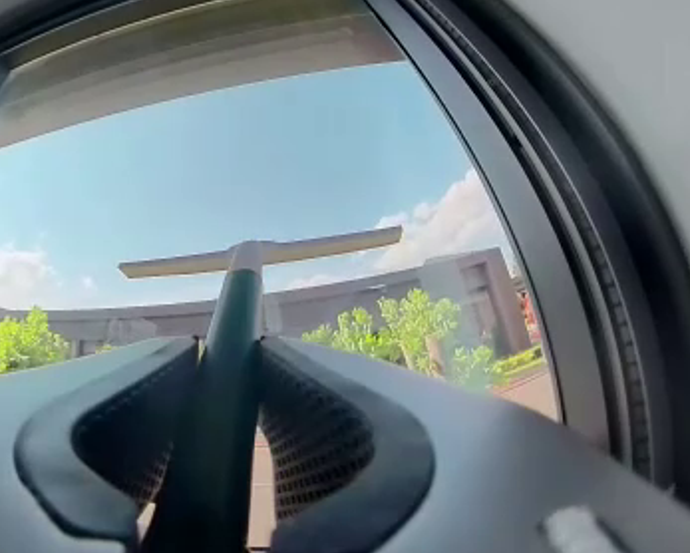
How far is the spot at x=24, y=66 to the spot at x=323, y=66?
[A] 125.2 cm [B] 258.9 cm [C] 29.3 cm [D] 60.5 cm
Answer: D
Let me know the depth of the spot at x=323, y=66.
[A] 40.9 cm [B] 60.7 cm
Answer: A
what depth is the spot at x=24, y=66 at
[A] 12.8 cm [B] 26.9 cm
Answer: B
